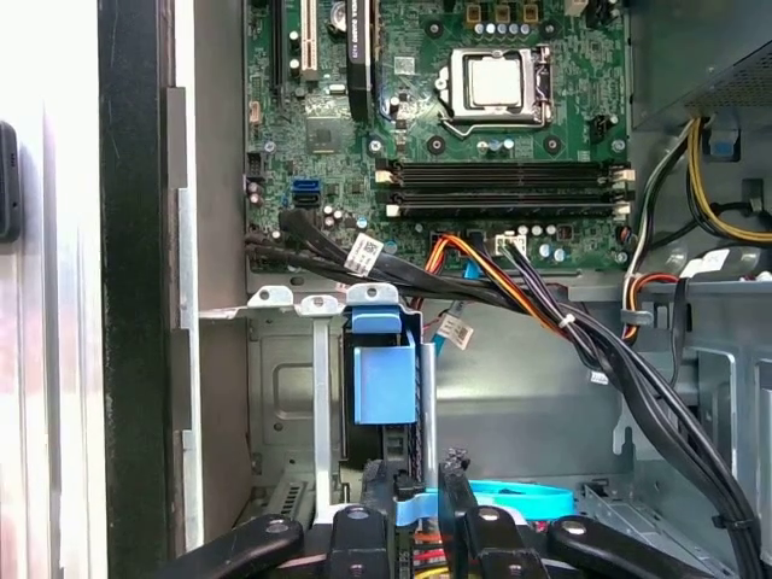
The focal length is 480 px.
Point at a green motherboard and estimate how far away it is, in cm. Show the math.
Location: (304, 135)
Opposite edges: (247, 135), (627, 135)
Apparent size = 627 − 247 = 380 px
Physical size ≈ 24.5 cm
Distance from the camera = focal length × physical size / apparent size = 480 × 24.5 / 380 = 30.9 cm
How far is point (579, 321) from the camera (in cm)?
25.3
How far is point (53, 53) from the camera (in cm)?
31.1
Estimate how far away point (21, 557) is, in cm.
31.5
